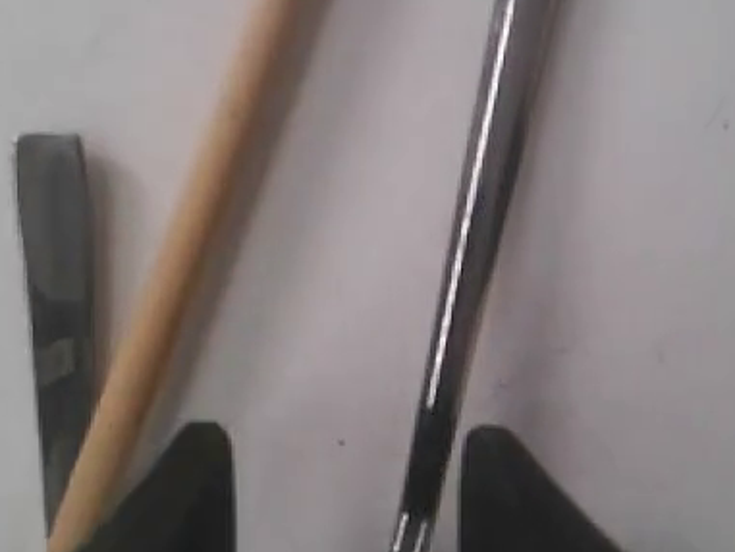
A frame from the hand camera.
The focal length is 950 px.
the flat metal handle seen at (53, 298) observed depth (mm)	140
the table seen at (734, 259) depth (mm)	137
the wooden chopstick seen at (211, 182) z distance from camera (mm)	139
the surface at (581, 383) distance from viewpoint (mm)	139
